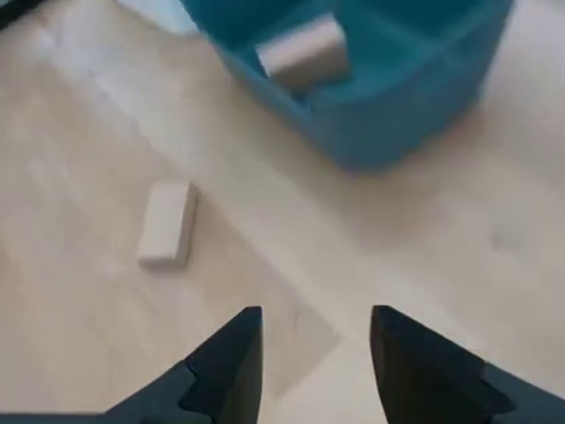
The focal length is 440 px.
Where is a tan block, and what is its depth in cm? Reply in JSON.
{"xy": [168, 222], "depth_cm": 28.4}
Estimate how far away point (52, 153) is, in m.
0.37
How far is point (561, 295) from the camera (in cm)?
21.5
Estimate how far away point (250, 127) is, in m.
0.33
